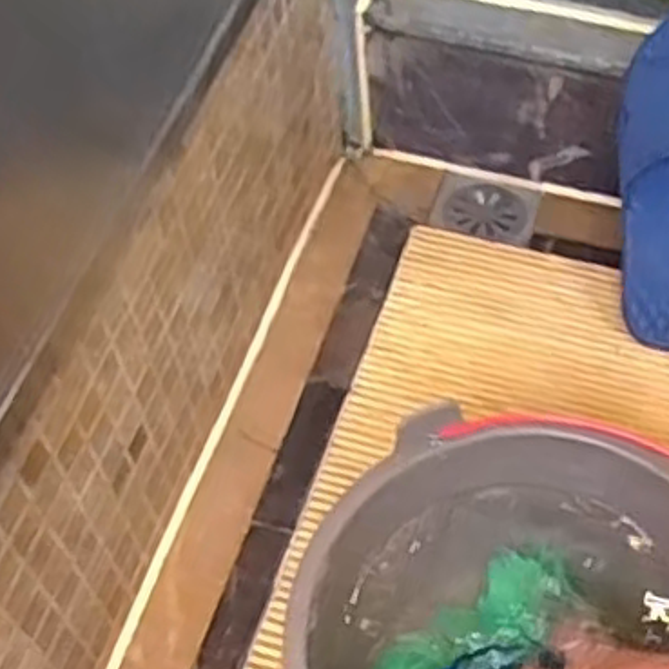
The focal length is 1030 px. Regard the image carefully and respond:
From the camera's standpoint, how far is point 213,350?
32.71 inches

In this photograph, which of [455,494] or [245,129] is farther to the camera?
[245,129]

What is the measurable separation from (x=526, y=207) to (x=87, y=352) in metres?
0.549

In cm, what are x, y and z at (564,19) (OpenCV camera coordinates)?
(20.9, -28.4, 94.8)

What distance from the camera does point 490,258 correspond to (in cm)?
96.6

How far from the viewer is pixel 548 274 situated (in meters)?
0.953

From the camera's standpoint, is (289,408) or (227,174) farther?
(289,408)

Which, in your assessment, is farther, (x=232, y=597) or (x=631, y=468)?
(x=232, y=597)

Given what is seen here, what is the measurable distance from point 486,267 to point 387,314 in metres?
0.107

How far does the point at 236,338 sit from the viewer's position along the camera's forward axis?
867 mm

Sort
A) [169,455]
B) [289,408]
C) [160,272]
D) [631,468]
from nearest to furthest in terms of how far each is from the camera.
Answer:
[631,468] → [160,272] → [169,455] → [289,408]

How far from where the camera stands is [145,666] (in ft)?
2.475

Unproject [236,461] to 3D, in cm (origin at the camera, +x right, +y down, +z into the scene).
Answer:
(-8.1, 10.6, 86.1)

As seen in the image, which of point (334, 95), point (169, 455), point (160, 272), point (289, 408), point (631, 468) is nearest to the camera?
point (631, 468)

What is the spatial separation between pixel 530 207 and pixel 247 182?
0.352 metres

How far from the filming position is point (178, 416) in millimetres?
790

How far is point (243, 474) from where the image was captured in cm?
85.3

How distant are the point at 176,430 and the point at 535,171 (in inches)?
18.44

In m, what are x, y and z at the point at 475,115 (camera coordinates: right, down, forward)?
(0.136, -0.208, 0.999)

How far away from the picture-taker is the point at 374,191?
104.6 centimetres

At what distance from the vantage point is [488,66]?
3.104ft

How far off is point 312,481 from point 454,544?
17.9 centimetres

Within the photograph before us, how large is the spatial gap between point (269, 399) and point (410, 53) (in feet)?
1.110
